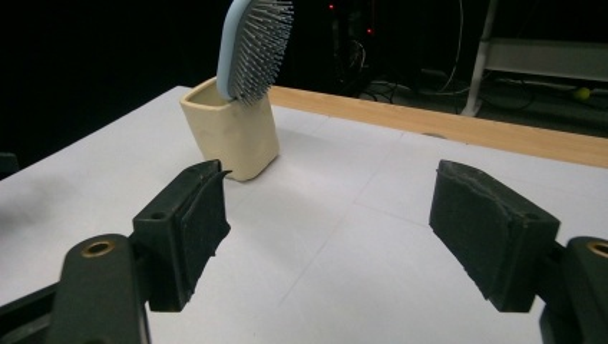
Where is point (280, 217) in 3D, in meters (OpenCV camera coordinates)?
(-0.025, 0.049, 0.338)

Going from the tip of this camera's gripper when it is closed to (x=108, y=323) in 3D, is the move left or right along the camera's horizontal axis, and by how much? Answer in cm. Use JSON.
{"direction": "left", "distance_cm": 3.8}

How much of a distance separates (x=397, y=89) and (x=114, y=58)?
4.963ft

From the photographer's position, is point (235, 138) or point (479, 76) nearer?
point (235, 138)

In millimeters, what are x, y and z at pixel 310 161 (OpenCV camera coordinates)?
(9, -14, 405)

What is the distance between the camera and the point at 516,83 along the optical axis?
175.2 centimetres

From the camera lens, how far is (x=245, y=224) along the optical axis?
33.7 cm

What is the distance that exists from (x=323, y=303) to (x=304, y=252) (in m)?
0.053

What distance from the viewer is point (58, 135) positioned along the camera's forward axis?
40.77 inches

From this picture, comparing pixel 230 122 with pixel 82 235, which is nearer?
pixel 230 122

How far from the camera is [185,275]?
0.073 meters

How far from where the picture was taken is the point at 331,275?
274 millimetres

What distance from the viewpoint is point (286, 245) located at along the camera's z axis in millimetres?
307

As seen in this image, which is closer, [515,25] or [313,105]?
[313,105]

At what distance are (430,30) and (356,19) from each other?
19.58 inches

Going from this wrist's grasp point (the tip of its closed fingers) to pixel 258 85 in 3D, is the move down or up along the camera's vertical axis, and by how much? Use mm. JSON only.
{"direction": "up", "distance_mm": 94}

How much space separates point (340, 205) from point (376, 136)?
0.444 feet

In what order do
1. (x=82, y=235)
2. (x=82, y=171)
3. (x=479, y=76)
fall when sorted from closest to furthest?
1. (x=82, y=235)
2. (x=82, y=171)
3. (x=479, y=76)

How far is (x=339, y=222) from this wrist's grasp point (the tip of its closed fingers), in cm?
21.3

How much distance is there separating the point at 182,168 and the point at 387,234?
11.64 inches

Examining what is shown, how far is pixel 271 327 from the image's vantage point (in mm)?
247

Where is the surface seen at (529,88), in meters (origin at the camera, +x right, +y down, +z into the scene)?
(1.266, -0.468, 1.729)

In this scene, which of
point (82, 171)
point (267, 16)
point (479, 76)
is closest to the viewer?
point (267, 16)

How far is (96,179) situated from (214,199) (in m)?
0.455

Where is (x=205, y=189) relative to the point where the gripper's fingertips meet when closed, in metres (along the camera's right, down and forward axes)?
(-0.035, -0.002, -0.029)

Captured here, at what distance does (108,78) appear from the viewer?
112.4 cm

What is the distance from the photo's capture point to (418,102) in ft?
5.824
